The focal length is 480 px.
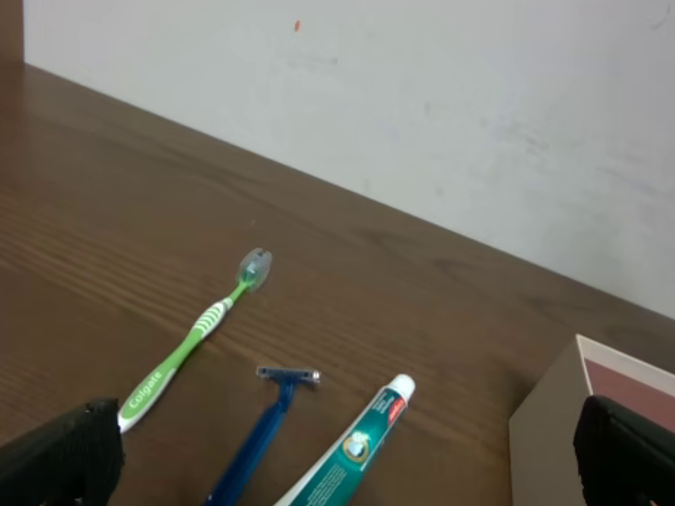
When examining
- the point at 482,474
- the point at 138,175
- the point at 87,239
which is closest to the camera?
the point at 482,474

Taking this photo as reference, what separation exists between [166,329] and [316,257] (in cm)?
17.6

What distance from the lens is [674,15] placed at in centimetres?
46.2

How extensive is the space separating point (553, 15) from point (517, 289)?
0.29m

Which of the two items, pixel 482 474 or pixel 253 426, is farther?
pixel 482 474

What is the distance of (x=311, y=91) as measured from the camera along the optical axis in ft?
1.90

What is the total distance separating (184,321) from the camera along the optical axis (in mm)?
342

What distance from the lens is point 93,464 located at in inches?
3.44

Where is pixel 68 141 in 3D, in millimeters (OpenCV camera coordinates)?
(-289, -120, 510)

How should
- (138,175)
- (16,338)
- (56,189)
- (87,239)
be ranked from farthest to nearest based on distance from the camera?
(138,175)
(56,189)
(87,239)
(16,338)

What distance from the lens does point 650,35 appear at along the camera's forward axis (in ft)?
1.55

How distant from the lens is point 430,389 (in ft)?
1.19

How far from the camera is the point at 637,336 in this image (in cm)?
53.9

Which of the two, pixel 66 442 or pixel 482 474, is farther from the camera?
pixel 482 474

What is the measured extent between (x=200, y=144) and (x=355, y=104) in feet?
0.66

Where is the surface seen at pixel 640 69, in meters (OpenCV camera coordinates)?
(0.314, -0.190, 0.489)

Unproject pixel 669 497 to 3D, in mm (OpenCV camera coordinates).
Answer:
(46, 34, 65)

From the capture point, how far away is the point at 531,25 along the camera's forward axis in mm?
493

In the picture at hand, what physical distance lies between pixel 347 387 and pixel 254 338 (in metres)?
0.08

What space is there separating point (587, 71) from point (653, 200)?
6.75 inches

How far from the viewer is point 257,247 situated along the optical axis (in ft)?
1.49

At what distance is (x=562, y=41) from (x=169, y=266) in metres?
0.45

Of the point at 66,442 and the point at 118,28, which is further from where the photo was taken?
the point at 118,28
